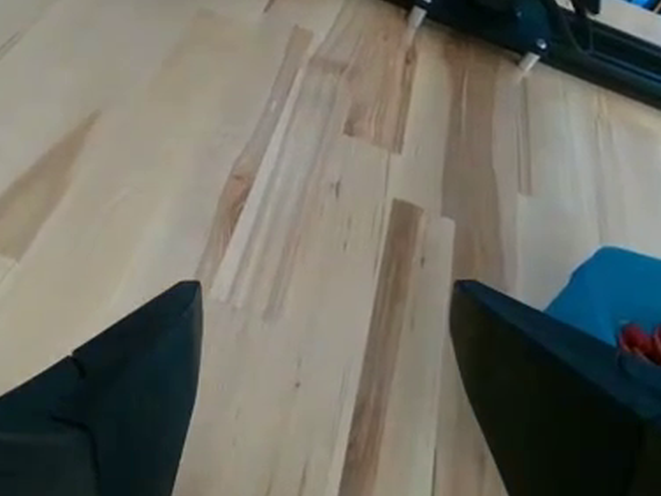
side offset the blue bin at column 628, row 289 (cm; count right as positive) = 16.8
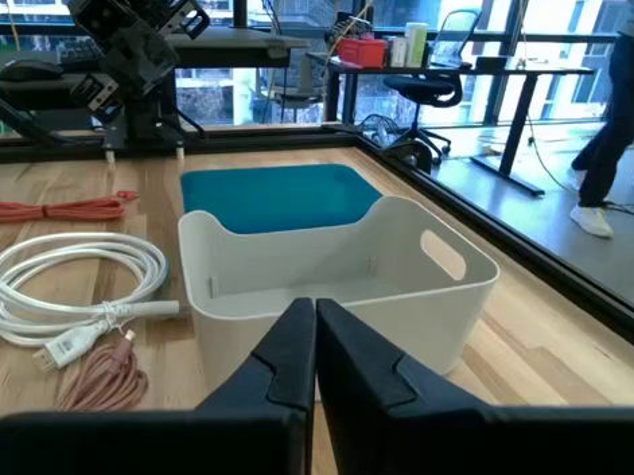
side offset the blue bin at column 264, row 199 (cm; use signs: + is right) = -2.6
